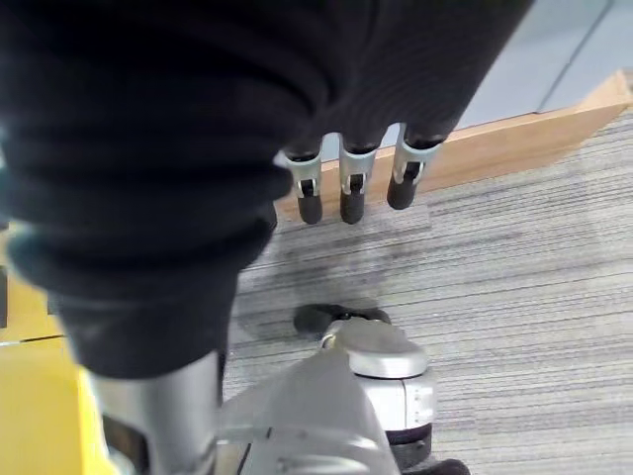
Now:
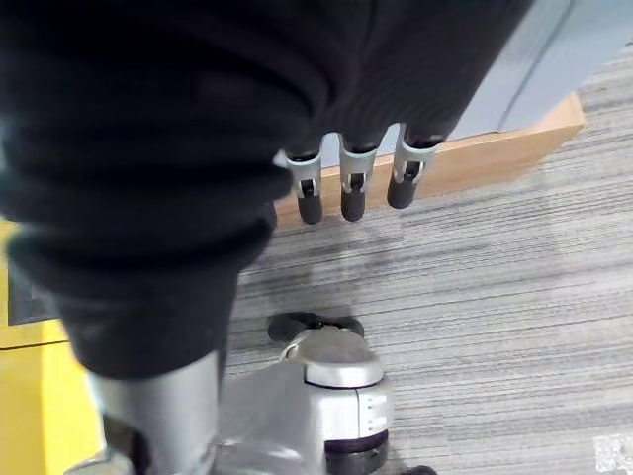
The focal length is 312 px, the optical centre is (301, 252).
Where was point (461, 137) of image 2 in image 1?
[500, 118]
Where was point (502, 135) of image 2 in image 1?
[543, 115]
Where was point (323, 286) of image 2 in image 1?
[349, 277]
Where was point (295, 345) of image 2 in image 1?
[331, 335]
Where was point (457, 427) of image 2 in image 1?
[488, 421]
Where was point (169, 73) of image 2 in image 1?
on the gripper
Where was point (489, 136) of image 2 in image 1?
[528, 116]
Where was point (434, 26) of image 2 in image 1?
on the gripper
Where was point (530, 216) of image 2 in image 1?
[567, 203]
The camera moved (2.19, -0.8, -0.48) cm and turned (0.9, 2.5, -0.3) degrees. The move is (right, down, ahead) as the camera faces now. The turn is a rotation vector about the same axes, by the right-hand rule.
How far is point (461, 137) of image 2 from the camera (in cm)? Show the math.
Same point in image 1: (500, 118)
Lens distortion: small
With the camera's turn undone = (500, 118) rotated by (-0.9, -2.5, 0.3) degrees = (481, 128)
Parallax in x = 481 − 461 = 20 px
Pixels from centre = 481 − 301 = 180 px
Depth = (focal length × move right − pixels from centre × move ahead) / parallax = (312 × 2.19 − 180 × (-0.48)) / 20 = (683.28 − (-86.4)) / 20 = 769.68 / 20 = 38.5 cm
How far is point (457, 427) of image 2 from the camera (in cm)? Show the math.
Same point in image 1: (488, 421)
Lens distortion: small
With the camera's turn undone = (488, 421) rotated by (-0.9, -2.5, 0.3) degrees = (471, 424)
Parallax in x = 471 − 457 = 14 px
Pixels from centre = 471 − 301 = 170 px
Depth = (focal length × move right − pixels from centre × move ahead) / parallax = (312 × 2.19 − 170 × (-0.48)) / 14 = (683.28 − (-81.6)) / 14 = 764.88 / 14 = 54.6 cm
